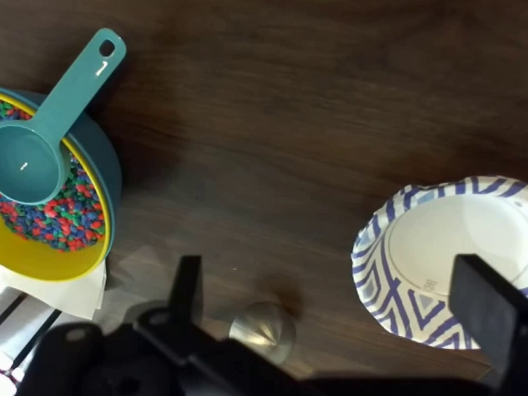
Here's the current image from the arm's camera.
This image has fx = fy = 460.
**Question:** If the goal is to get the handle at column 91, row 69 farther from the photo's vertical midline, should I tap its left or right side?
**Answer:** right

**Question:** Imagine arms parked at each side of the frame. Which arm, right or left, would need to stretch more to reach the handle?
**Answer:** right

